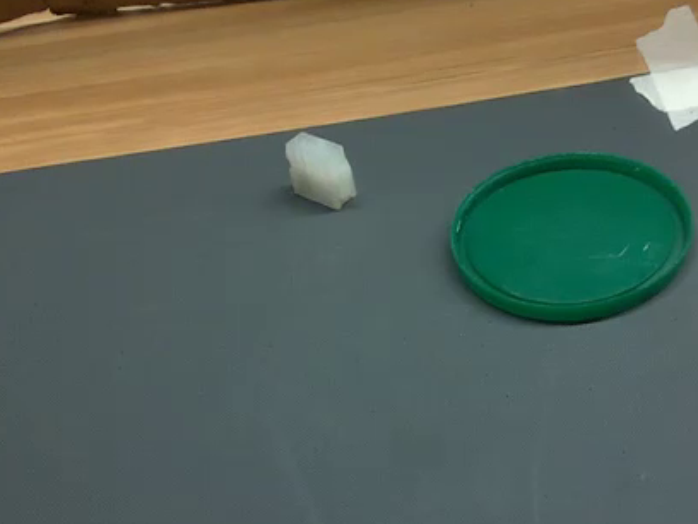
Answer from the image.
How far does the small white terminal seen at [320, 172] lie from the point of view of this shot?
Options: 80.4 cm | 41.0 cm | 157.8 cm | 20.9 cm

41.0 cm

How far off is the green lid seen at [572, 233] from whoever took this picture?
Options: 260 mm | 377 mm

377 mm

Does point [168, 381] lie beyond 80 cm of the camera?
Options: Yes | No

No

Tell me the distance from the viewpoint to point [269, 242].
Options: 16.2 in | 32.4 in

16.2 in

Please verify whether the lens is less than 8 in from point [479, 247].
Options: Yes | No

No

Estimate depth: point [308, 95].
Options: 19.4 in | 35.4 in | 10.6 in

19.4 in

